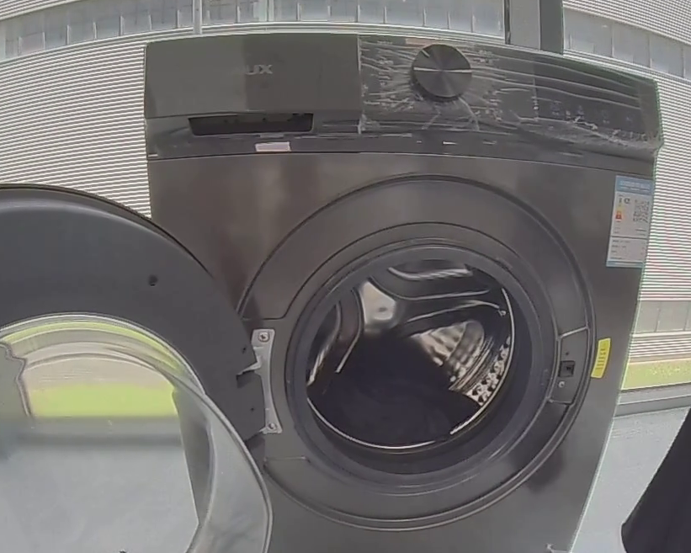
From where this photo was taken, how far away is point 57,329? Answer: 24.8cm
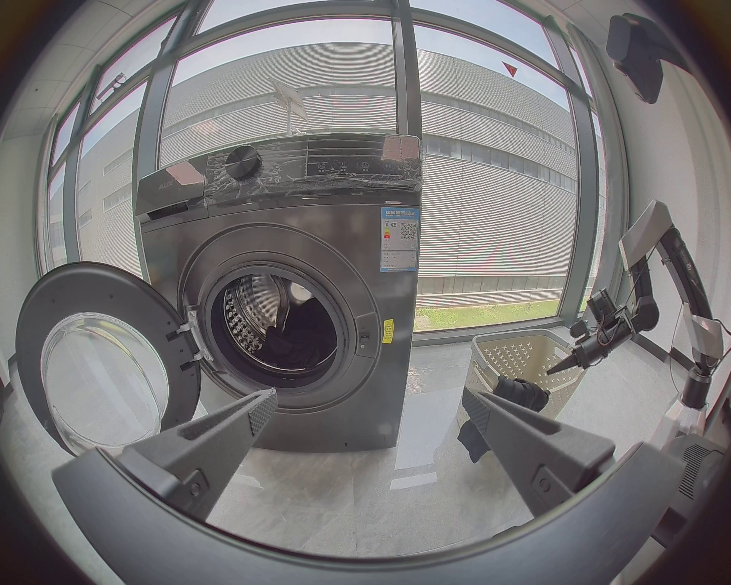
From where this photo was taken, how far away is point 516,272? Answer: 106.9cm
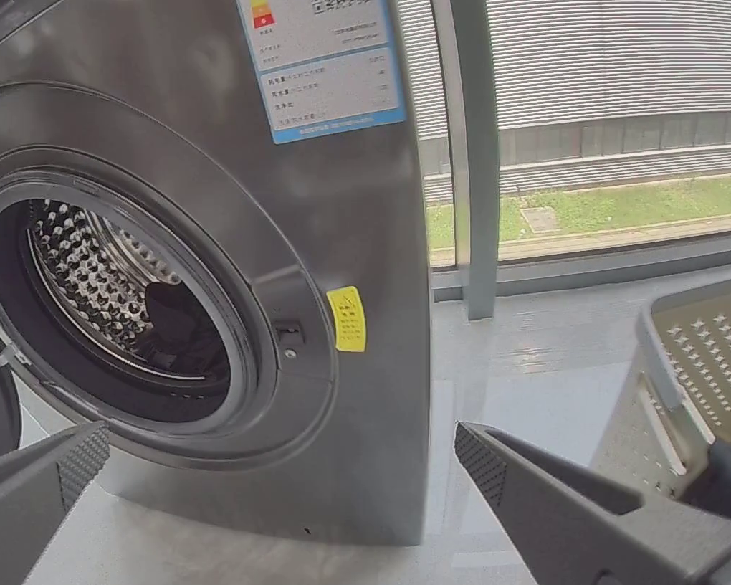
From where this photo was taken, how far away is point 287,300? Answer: 24.6cm
